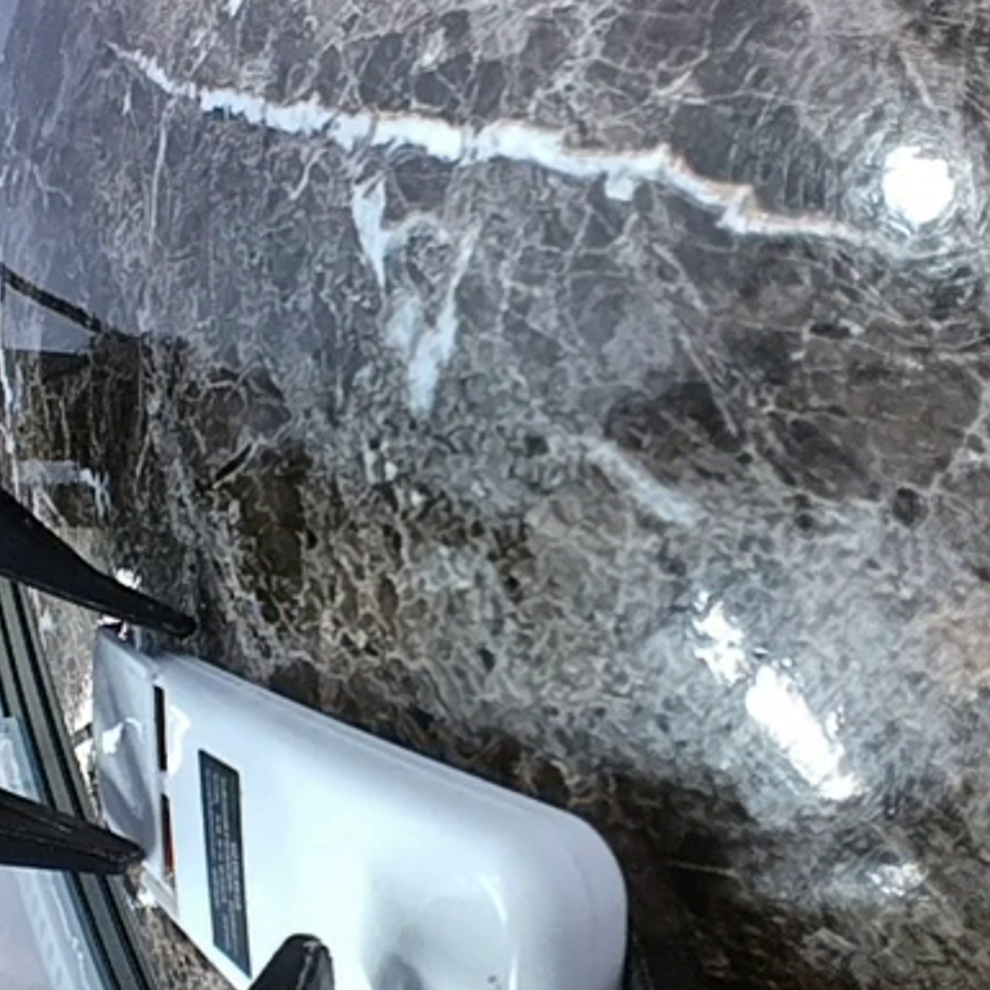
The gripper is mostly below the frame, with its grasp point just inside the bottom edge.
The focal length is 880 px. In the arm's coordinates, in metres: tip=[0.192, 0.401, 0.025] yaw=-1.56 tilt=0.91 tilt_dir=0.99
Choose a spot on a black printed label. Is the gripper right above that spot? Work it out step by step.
Black printed label: at (222, 785)
Where the gripper would land: (478, 976)
Gap right in the image ≈ -0.057 m
Gap up in the image ≈ 0.012 m
Image right, in the arm's axes = (cos(yaw), sin(yaw)) = (cos(-1.56), sin(-1.56)) = (0.011, -1.000)
Image up, in the arm's axes = (-sin(yaw), cos(yaw)) = (1.000, 0.011)
Move = gap right · image right + gap up · image up = -0.057 · (0.011, -1.000) + 0.012 · (1.000, 0.011) = (0.011, 0.057) m
New position = tip + move = (0.192, 0.401) + (0.011, 0.057) = (0.203, 0.458) m
Length of the move = √(0.011² + 0.057²) = 0.058 m
Lined up (within 0.02 m)? 0.058 ≥ 0.02, so no
